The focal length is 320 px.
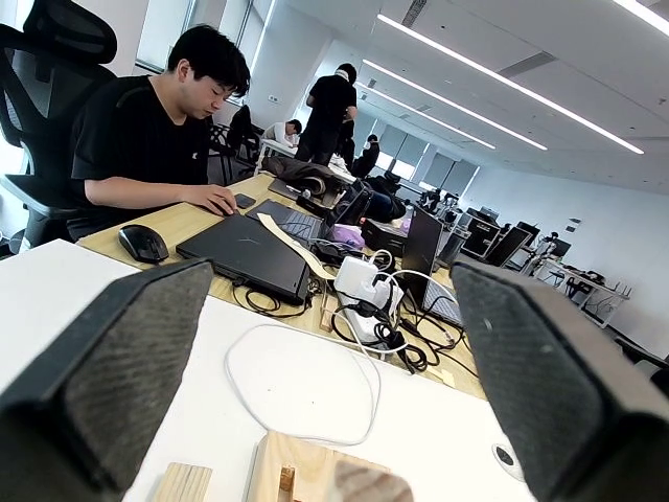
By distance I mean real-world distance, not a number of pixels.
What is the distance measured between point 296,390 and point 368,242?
3.033 ft

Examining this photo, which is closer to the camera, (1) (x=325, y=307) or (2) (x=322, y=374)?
(2) (x=322, y=374)

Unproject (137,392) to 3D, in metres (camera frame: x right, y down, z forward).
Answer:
(-0.038, 0.026, 0.063)

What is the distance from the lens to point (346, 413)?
0.403m

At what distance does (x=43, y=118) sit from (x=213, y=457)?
1123mm

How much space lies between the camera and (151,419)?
67mm

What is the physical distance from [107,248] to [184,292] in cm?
54.3

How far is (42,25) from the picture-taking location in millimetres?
879

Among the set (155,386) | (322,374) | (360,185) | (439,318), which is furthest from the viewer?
(360,185)

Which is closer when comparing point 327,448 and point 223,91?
point 327,448

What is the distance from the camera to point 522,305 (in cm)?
6.3

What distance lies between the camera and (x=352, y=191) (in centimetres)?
114.1

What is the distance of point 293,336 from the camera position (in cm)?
50.0

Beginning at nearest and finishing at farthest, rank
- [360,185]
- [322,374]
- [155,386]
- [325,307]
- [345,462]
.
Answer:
1. [155,386]
2. [345,462]
3. [322,374]
4. [325,307]
5. [360,185]

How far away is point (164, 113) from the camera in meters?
0.923

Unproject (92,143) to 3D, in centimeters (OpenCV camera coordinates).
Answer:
(-60.7, -29.0, 80.4)

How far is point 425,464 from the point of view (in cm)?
38.3

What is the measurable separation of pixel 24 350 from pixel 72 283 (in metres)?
0.125

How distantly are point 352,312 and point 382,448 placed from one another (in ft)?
0.912

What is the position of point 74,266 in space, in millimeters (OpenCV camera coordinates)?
(-353, 11, 435)

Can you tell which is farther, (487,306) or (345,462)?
(345,462)

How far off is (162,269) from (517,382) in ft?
0.267

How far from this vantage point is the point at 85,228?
0.824 metres
